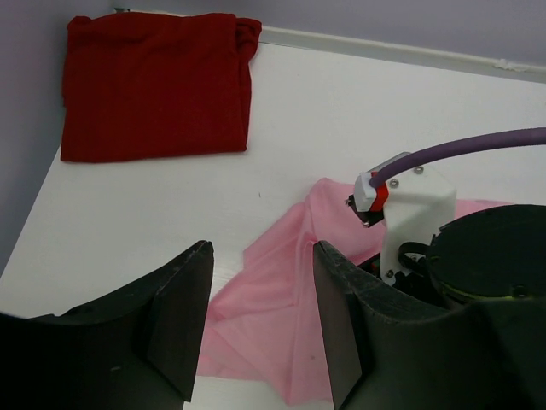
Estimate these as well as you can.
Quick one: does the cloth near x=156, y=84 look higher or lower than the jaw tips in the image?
higher
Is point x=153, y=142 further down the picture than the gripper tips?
no
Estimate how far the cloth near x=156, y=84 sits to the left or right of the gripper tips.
0.152 metres to the left
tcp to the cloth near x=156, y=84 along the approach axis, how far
0.327 metres
